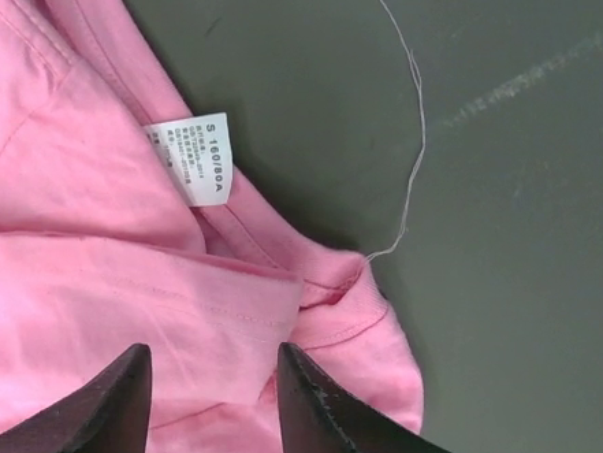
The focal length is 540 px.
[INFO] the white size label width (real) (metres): 0.024
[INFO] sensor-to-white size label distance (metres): 0.186
